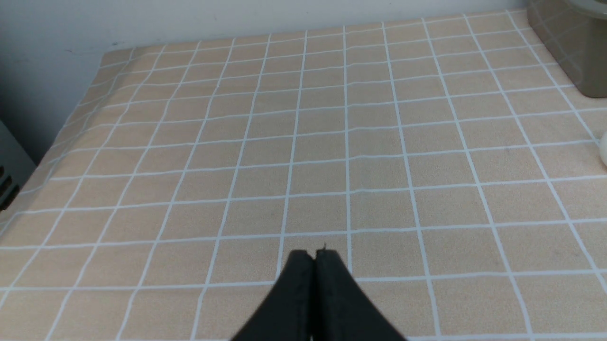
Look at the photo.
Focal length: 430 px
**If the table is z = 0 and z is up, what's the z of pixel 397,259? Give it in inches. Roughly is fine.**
0 inches

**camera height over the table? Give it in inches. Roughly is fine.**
9 inches

